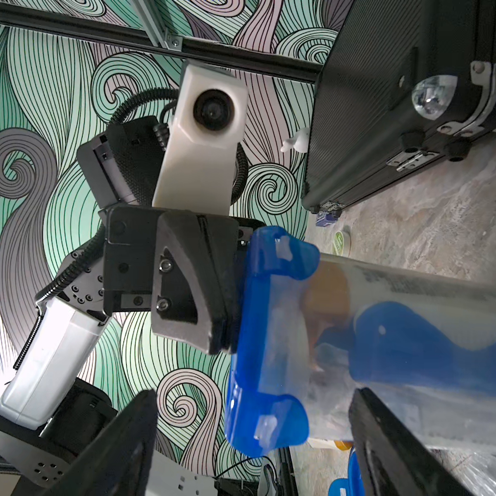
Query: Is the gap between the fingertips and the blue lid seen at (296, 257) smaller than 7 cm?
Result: yes
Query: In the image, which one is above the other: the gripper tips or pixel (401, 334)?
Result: pixel (401, 334)
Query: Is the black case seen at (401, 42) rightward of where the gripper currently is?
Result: yes
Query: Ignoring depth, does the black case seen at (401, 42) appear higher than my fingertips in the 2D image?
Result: yes
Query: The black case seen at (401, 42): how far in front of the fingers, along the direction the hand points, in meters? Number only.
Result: 0.173
